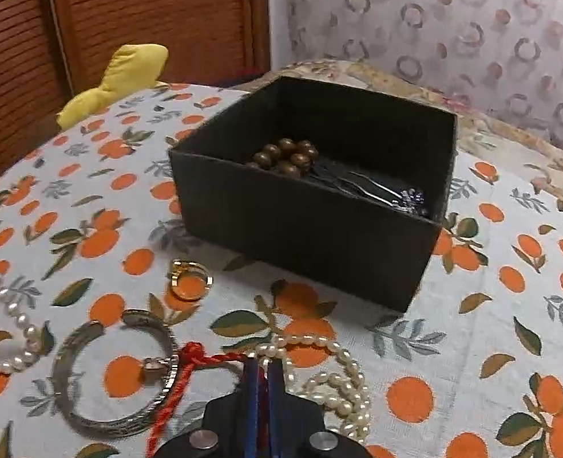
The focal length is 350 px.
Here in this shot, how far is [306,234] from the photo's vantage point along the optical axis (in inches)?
6.12

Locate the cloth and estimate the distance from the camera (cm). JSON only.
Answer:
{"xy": [551, 355], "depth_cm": 13.6}

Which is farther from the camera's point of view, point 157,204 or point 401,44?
point 401,44

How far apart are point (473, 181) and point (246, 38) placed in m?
1.19

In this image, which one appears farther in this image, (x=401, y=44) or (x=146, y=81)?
(x=401, y=44)

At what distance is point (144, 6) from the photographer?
776mm

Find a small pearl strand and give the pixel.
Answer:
(336, 384)

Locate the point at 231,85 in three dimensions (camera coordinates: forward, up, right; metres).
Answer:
(1.114, 0.489, -0.160)

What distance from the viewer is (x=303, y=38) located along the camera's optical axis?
6.650ft

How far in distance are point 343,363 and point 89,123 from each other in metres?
0.37

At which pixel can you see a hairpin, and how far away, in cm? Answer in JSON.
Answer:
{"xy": [408, 198], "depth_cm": 19.9}

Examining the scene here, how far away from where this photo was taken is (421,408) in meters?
0.12

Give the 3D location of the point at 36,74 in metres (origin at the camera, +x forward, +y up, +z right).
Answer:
(0.630, 0.394, -0.562)

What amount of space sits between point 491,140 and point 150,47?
990 millimetres

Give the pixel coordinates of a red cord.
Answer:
(191,352)

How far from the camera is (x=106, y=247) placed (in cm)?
19.6

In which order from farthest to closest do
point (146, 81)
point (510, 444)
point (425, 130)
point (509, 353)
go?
point (146, 81), point (425, 130), point (509, 353), point (510, 444)

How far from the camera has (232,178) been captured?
0.503 ft

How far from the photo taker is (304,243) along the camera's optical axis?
0.16 meters

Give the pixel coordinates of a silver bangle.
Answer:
(76, 407)

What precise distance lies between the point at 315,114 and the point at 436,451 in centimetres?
22.0

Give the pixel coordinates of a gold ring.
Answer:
(190, 281)

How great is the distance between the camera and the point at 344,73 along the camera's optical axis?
122.3 cm
